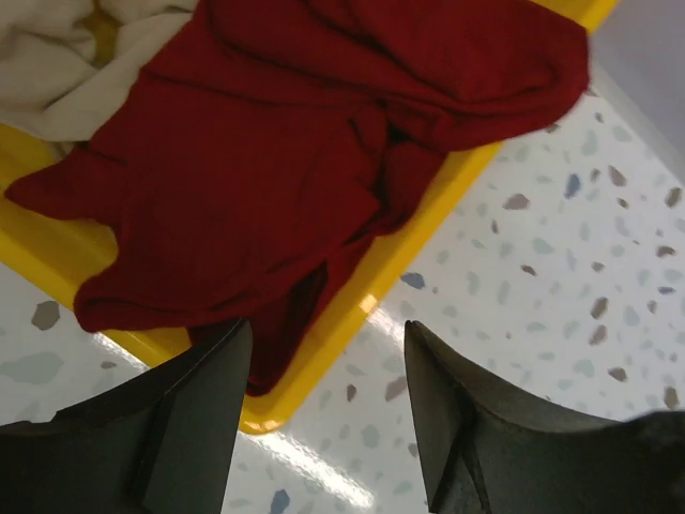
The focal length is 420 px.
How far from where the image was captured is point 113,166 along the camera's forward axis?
0.733ft

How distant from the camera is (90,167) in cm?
22.3

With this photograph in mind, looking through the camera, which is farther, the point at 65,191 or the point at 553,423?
the point at 65,191

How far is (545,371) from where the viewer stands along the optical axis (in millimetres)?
333

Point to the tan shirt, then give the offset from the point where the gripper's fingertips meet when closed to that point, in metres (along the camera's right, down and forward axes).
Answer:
(59, 48), offset (-0.143, -0.135, 0.067)

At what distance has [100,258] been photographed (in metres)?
0.243

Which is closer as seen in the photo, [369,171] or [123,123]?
[123,123]

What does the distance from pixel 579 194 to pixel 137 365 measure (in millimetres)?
351

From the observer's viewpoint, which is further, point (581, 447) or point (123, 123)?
point (123, 123)

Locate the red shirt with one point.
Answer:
(278,150)

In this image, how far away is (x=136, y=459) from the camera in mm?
67

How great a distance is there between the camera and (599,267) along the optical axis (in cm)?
34.1

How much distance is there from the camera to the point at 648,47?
0.314m

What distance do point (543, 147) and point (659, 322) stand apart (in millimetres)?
186

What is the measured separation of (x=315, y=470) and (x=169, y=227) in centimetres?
19.5

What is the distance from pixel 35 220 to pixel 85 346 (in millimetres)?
83

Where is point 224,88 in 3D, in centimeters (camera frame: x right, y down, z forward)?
(-6.6, -9.1, 22.0)

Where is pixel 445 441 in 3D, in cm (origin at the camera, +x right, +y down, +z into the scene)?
(2.1, 4.0, 9.1)

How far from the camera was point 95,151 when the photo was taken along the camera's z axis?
0.731 ft
